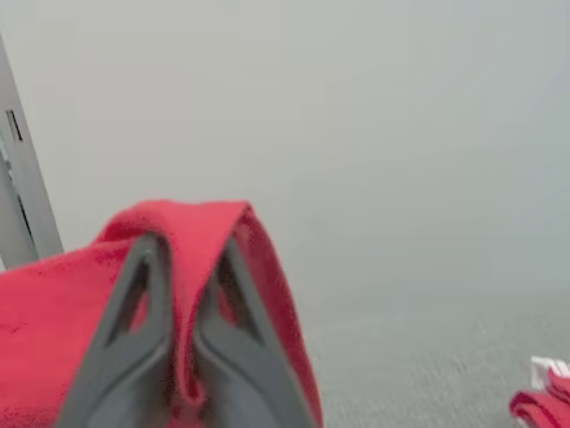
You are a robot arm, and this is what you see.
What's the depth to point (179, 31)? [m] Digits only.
0.626
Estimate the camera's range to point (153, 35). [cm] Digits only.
62.3
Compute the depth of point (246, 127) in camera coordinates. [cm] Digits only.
67.6
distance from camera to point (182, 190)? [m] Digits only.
0.683
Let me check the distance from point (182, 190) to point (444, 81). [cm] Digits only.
29.4
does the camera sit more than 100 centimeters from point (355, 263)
Nope.
